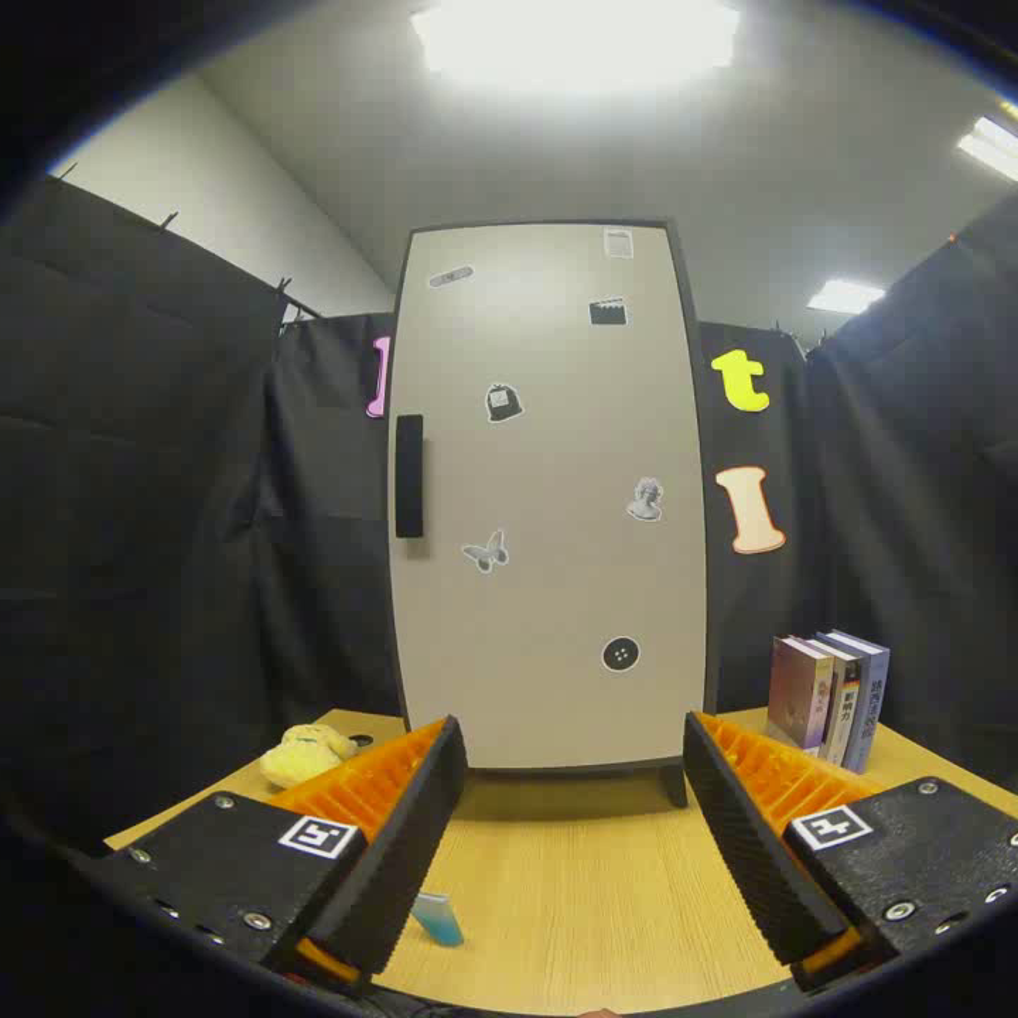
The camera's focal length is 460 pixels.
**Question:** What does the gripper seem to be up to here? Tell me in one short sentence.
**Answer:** It seems to be facing a small cabinet, perhaps to open its door.

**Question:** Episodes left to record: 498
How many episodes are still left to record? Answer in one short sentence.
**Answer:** There are 498 episodes left to record.

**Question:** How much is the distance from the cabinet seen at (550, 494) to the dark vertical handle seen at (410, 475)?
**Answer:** 0.159 m.

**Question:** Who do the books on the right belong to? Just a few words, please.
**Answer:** Can't tell from the photo.

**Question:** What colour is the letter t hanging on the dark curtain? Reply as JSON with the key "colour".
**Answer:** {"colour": "yellow"}

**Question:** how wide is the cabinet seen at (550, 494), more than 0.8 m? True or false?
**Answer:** False.

